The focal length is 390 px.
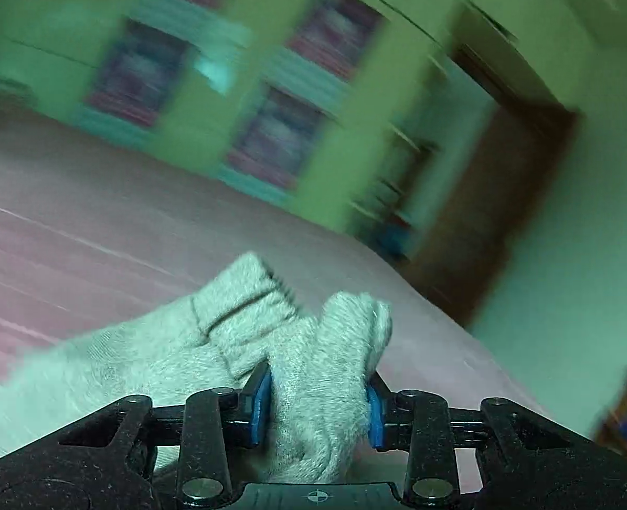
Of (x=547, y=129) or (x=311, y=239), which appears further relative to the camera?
(x=547, y=129)

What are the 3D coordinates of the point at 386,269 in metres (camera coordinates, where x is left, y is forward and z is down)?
(-0.238, 1.269, 0.045)

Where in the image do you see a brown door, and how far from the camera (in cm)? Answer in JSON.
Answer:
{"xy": [491, 211], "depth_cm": 267.4}

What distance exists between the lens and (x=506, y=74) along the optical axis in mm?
2542

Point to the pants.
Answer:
(240,332)

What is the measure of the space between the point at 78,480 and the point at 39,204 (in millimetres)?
559

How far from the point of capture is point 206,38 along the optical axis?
5.123 feet

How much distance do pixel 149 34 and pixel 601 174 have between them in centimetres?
271.2

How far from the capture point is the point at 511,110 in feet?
9.117

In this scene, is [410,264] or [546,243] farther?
[410,264]

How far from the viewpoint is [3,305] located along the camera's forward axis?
0.269 metres

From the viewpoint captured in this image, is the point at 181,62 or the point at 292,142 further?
the point at 292,142

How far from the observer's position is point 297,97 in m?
1.829

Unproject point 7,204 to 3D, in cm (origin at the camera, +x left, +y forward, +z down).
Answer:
(41.6, 41.5, -7.8)

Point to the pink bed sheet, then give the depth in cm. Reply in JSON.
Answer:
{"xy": [30, 233], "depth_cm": 39.2}

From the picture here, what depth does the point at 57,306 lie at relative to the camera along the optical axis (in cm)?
31.5

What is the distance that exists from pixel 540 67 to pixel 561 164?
2.320 ft

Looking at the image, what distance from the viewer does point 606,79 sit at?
2105 millimetres

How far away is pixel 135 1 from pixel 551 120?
2728mm

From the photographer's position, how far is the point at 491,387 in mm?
666
